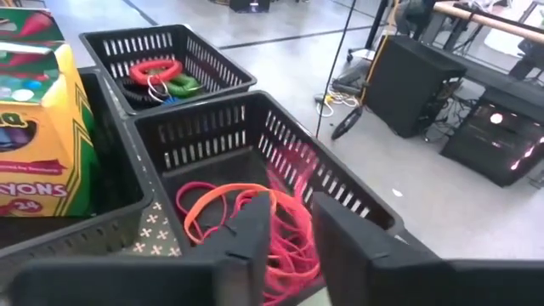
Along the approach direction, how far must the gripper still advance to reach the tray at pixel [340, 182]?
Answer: About 6.8 cm, forward only.
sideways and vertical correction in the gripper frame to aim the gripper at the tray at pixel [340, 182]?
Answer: Go 3.6 cm right and 2.5 cm down.
